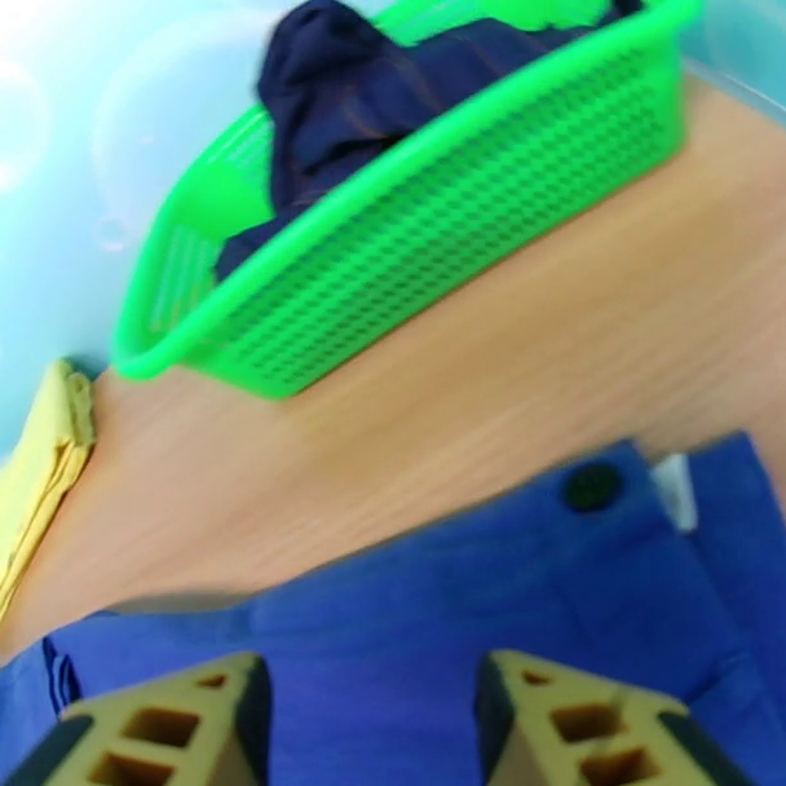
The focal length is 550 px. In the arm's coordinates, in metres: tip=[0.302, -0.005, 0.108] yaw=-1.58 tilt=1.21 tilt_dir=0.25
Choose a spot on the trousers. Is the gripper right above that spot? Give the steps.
Trousers: at (466, 608)
Spot straight below the gripper: (549, 703)
Offset right in the picture ≈ -0.020 m
Offset up in the picture ≈ 0.036 m
Picture right, in the arm's axes = (cos(yaw), sin(yaw)) = (cos(-1.58), sin(-1.58)) = (-0.009, -1.000)
Picture up, in the arm's axes = (-sin(yaw), cos(yaw)) = (1.000, -0.009)
Move = offset right × picture right + offset up × picture up = -0.020 × (-0.009, -1.000) + 0.036 × (1.000, -0.009) = (0.036, 0.020) m
Target = tip + move = (0.302, -0.005) + (0.036, 0.020) = (0.338, 0.015) m
Length of the move = √(0.036² + 0.020²) = 0.041 m
Lined up (within 0.02 m)? 0.041 ≥ 0.02, so no
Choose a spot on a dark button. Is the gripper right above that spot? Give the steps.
Dark button: at (594, 486)
Spot straight below the gripper: (549, 703)
Offset right in the picture ≈ 0.031 m
Offset up in the picture ≈ 0.064 m
Picture right, in the arm's axes = (cos(yaw), sin(yaw)) = (cos(-1.58), sin(-1.58)) = (-0.009, -1.000)
Picture up, in the arm's axes = (-sin(yaw), cos(yaw)) = (1.000, -0.009)
Move = offset right × picture right + offset up × picture up = 0.031 × (-0.009, -1.000) + 0.064 × (1.000, -0.009) = (0.064, -0.032) m
Target = tip + move = (0.302, -0.005) + (0.064, -0.032) = (0.366, -0.037) m
Length of the move = √(0.064² + (-0.032)²) = 0.072 m
Lined up (within 0.02 m)? 0.072 ≥ 0.02, so no
